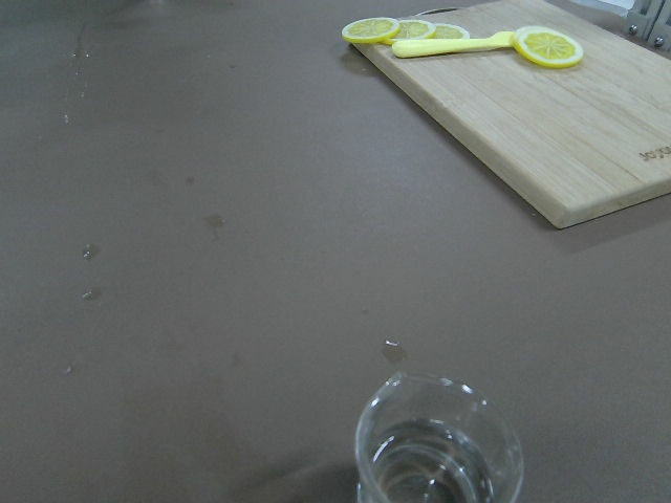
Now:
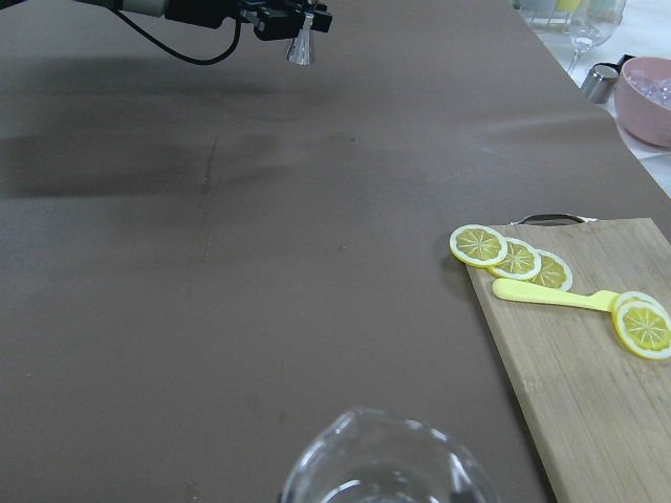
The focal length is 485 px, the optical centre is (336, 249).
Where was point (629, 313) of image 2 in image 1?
[529, 38]
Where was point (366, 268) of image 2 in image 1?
[262, 74]
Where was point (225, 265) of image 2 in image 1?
[107, 95]
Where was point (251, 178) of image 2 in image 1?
[127, 40]
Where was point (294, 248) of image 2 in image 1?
[181, 74]
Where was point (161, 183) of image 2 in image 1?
[28, 58]
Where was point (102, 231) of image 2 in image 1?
out of view
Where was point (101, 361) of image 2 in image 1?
out of view
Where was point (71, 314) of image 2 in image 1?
out of view
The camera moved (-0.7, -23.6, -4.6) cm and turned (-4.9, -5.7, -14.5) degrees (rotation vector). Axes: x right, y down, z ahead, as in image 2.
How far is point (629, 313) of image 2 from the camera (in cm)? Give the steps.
In image 1: (529, 38)
Lens distortion: small
Without the rotation = (529, 38) rotated by (4.9, 5.7, 14.5) degrees = (654, 42)
Disparity in y = 42 - 313 = -271 px
Pixels from centre = 42 - 249 = -207 px
Depth = (focal length × move down - pixels from centre × move ahead) / disparity = (485 × (-23.6) - (-207) × (-4.6)) / (-271) = (-11446 - 952.2) / (-271) = -12398.2 / (-271) = 45.7 cm
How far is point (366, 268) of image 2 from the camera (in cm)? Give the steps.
In image 1: (262, 74)
Lens distortion: small
Without the rotation = (262, 74) rotated by (4.9, 5.7, 14.5) degrees = (361, 20)
Disparity in y = 20 - 268 = -248 px
Pixels from centre = 20 - 249 = -229 px
Depth = (focal length × move down - pixels from centre × move ahead) / disparity = (485 × (-23.6) - (-229) × (-4.6)) / (-248) = (-11446 - 1053.4) / (-248) = -12499.4 / (-248) = 50.4 cm
